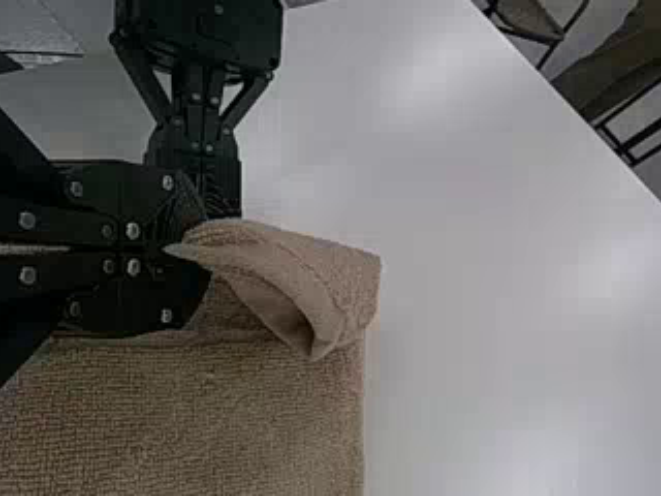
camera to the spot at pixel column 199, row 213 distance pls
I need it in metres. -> That's 0.199m.
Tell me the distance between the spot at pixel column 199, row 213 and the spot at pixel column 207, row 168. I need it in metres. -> 0.071m or so.
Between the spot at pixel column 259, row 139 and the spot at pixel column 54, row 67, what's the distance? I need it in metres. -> I'd say 0.142m.
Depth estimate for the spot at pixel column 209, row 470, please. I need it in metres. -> The camera is 0.226m from the spot at pixel column 209, row 470.
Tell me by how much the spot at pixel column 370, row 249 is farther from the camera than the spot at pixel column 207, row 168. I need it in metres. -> It's 0.091m deeper.
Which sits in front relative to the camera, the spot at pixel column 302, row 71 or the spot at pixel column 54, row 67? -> The spot at pixel column 54, row 67 sits closer.
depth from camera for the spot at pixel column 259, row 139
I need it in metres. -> Its depth is about 0.356m.
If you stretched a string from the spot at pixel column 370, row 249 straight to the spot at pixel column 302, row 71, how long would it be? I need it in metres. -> approx 0.184m
